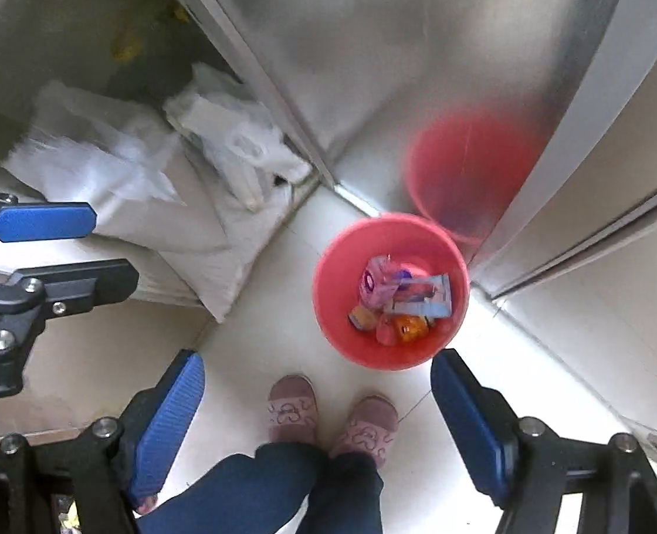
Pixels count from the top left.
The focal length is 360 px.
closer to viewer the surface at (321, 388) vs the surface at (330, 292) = surface at (330, 292)
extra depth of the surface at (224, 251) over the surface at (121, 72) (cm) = 26.9
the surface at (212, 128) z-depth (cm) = 49.7
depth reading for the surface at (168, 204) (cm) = 48.3
